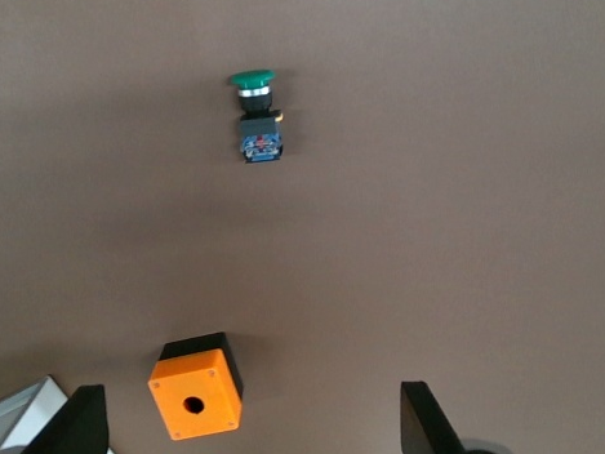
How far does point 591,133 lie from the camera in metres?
0.468

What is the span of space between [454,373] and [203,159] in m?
0.361

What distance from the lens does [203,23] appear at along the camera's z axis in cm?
43.2

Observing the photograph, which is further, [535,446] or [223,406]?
[535,446]

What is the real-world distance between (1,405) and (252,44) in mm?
489

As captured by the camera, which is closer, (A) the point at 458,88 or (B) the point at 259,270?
(A) the point at 458,88

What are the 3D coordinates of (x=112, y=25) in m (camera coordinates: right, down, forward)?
(-0.169, -0.180, 0.432)

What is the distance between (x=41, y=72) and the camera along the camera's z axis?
0.447 meters

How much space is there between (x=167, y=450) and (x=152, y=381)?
16.5 centimetres

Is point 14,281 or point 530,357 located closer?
point 14,281

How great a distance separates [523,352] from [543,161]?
21.5cm

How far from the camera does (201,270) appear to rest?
52.0cm

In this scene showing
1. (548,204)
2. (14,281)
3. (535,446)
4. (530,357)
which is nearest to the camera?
(548,204)

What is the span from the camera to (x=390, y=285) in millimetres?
527

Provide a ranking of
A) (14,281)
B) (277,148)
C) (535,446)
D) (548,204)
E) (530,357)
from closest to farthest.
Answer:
(277,148) < (548,204) < (14,281) < (530,357) < (535,446)

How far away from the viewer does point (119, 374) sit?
568 millimetres

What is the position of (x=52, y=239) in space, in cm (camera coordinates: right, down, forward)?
(-25.9, 1.3, 50.7)

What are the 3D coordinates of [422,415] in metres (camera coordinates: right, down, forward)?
(0.030, 0.048, 0.129)

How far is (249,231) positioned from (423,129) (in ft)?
0.642

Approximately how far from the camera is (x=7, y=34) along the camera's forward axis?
0.434 metres

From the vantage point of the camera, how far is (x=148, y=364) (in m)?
0.563

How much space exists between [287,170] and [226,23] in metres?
0.144

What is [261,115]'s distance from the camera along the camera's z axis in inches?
17.26
